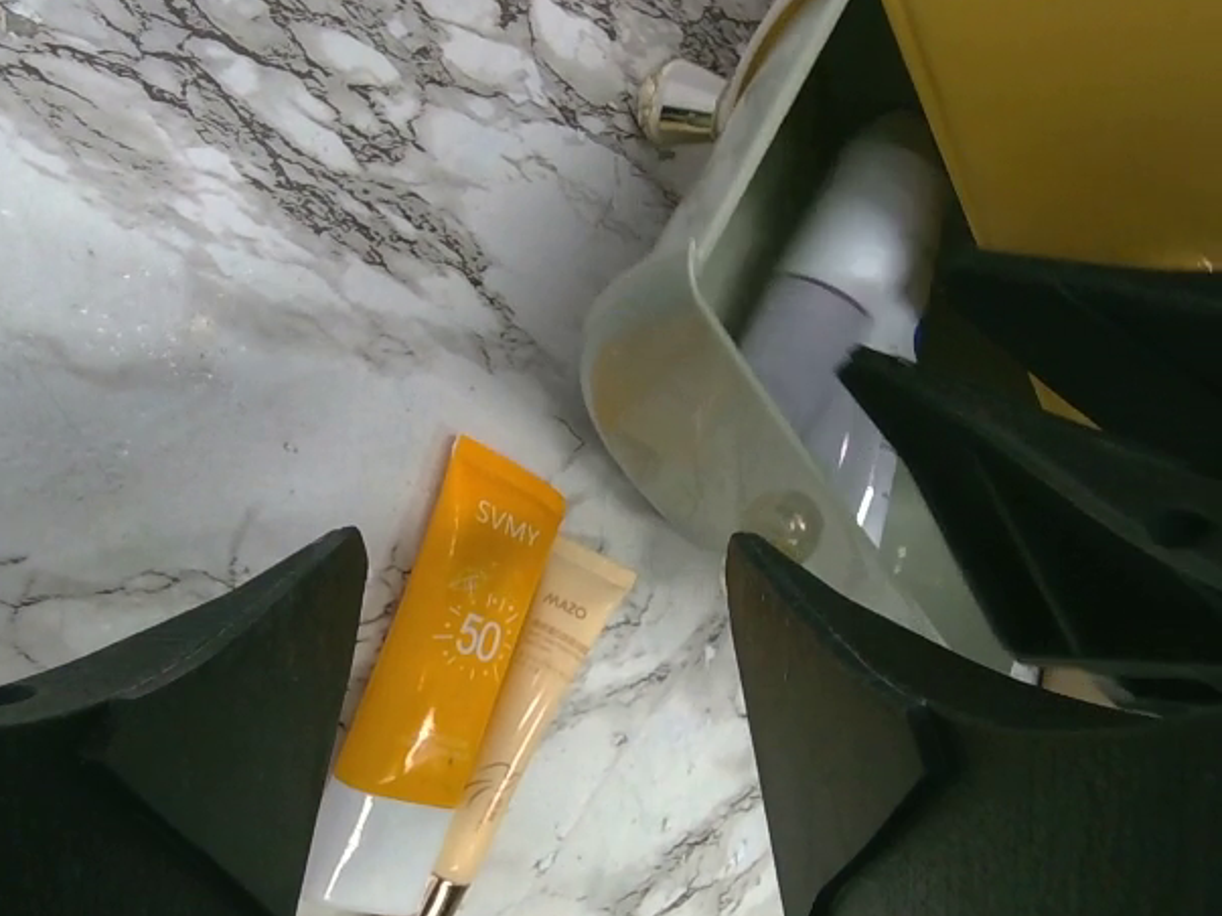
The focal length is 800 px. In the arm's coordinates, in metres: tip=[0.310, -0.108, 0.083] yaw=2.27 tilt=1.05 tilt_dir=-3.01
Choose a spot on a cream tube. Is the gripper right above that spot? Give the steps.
Cream tube: at (584, 586)
Spot straight below the gripper: (362, 512)
Offset right in the picture ≈ 0.065 m
Offset up in the picture ≈ -0.027 m
Picture right, in the arm's axes = (cos(yaw), sin(yaw)) = (cos(2.27), sin(2.27)) = (-0.644, 0.765)
Picture up, in the arm's axes = (-sin(yaw), cos(yaw)) = (-0.765, -0.644)
Move = offset right * picture right + offset up * picture up = 0.065 * (-0.644, 0.765) + (-0.027) * (-0.765, -0.644) = (-0.021, 0.067) m
Target = tip + move = (0.310, -0.108) + (-0.021, 0.067) = (0.289, -0.041) m
Distance to move = sqrt((-0.021)^2 + 0.067^2) = 0.070 m
Lined up (within 0.02 m)? 0.070 >= 0.02, so no
